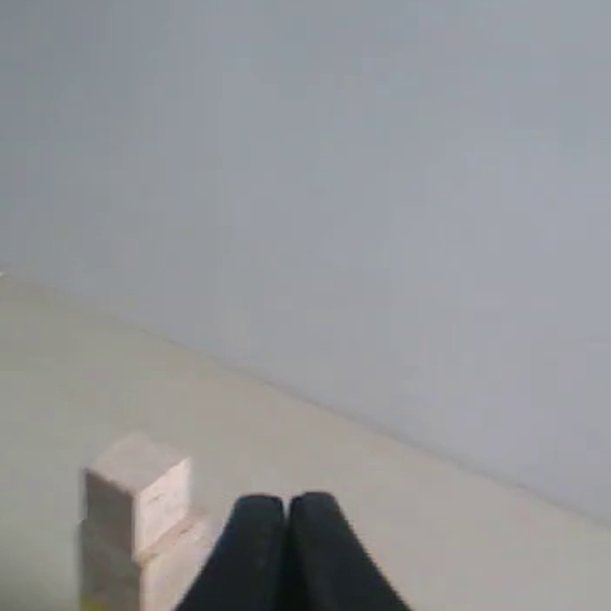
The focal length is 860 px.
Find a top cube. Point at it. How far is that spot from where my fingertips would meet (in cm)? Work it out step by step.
Where the fingertips would meet: pixel (286, 559), depth ~ 12.0 cm
Top cube: pixel (135, 487), depth ~ 43.4 cm
Ahead = object depth - fingertip depth = 43.4 - 12.0 = 31.4 cm
Right of the fingertips ~ -7.2 cm
Down from the fingertips ~ 5.2 cm
Total distance = sqrt(ahead**2 + right**2 + down**2) = sqrt(31.4**2 + (-7.2)**2 + 5.2**2) = 32.6 cm
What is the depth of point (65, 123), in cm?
91.7
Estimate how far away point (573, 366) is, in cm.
69.8
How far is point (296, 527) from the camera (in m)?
0.104
